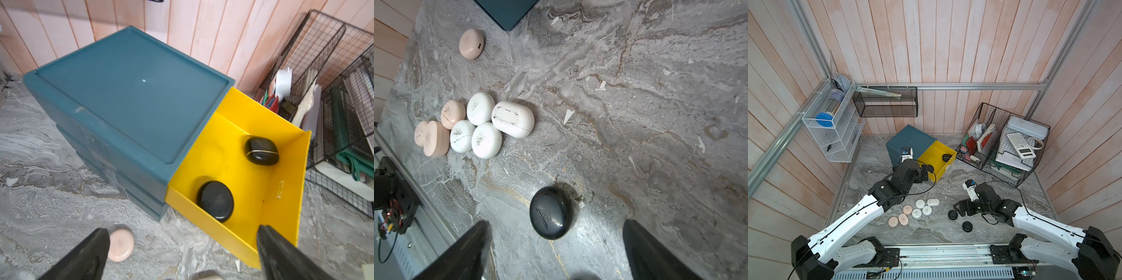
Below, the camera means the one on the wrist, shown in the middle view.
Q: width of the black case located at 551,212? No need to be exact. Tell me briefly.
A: I'd estimate 47 mm.
